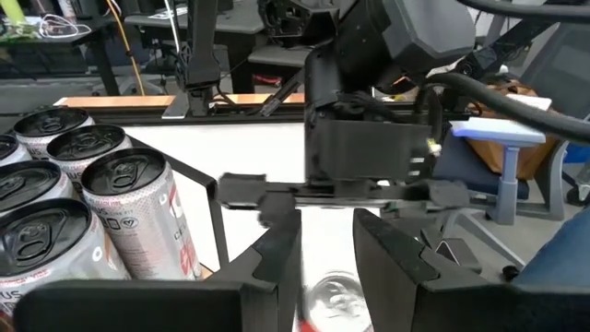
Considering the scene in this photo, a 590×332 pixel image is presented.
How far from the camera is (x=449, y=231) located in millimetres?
1389

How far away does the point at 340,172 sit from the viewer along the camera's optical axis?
16.6 cm

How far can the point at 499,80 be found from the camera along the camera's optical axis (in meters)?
1.17

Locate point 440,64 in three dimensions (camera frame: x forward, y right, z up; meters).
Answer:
(0.180, 0.086, 0.064)

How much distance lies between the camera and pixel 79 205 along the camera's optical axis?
0.568ft

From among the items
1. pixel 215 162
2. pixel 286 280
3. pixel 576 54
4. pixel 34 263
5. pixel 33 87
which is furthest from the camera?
pixel 33 87

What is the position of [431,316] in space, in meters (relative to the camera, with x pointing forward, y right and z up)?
(0.054, 0.025, -0.027)

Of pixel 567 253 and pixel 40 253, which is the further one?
pixel 567 253

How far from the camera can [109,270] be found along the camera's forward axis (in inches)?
6.72

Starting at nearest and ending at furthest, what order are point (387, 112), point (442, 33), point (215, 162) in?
point (442, 33) < point (387, 112) < point (215, 162)

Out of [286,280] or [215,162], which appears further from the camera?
[215,162]

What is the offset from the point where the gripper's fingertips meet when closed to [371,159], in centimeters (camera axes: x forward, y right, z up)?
(5.3, 3.0, 2.4)

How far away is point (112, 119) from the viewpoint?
2.207 feet

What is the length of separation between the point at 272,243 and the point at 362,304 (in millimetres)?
163

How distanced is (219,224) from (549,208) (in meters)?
1.23

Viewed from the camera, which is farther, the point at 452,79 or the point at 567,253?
the point at 567,253

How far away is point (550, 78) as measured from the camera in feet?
3.48

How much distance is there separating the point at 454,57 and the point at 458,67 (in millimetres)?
617

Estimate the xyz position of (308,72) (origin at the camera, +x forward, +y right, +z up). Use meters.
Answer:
(0.241, 0.009, 0.078)

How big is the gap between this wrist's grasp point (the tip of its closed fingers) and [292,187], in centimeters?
9.9

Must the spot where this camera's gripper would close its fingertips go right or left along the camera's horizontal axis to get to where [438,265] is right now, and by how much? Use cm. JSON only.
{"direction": "right", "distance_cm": 2.1}

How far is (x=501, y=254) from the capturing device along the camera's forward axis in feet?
4.40

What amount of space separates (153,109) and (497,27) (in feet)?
9.49

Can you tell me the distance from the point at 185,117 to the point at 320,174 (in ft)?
1.84

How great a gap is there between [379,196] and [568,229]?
67.9 cm

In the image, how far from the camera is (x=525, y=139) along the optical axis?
33.13 inches

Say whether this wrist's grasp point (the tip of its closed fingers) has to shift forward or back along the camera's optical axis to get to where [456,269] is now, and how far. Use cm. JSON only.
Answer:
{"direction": "back", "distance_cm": 4.7}
